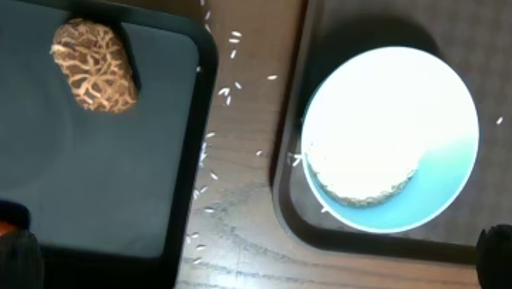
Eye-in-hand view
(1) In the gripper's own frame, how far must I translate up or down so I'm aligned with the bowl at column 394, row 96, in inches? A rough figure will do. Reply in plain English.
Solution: The gripper's vertical error to the bowl at column 394, row 96, expressed in its own frame, is 3 in down.
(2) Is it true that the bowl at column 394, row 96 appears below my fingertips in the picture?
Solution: No.
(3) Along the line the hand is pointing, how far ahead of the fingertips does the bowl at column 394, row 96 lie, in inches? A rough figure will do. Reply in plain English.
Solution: Depth-wise, along the approach, the bowl at column 394, row 96 lies in front of the fingers by 8 in.
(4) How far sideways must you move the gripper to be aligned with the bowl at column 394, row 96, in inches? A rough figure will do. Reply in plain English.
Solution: The left/right gap between the gripper fingers and the bowl at column 394, row 96 measures 4 in right.
